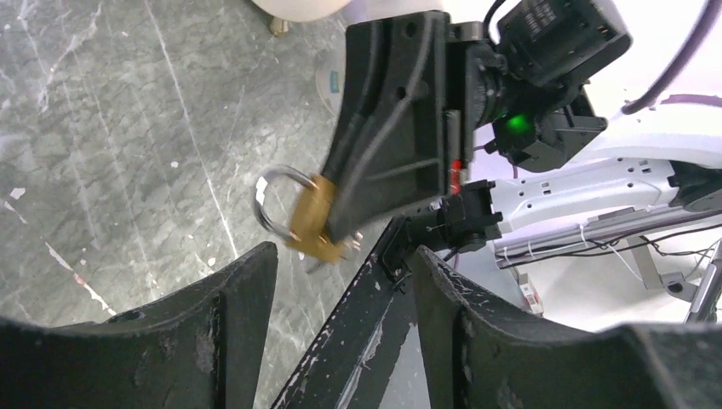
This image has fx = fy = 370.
Which way is the padlock at (313, 223) from the fingertips, left or right, and how far? In mm, please. Digits only. Positive means left.
=> 16
Give the depth of the padlock at (313, 223) relative to the camera. In mm, please. Digits only.
=> 170
